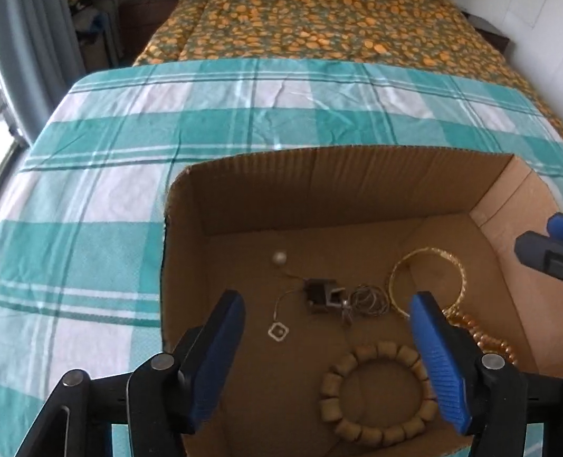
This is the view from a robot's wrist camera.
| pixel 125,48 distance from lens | 180.1 cm |
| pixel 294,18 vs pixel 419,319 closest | pixel 419,319 |
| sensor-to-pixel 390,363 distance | 22.1 cm |
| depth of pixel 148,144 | 35.2 cm |
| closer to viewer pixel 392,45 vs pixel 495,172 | pixel 495,172 |
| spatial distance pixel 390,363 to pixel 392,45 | 137.2 cm |
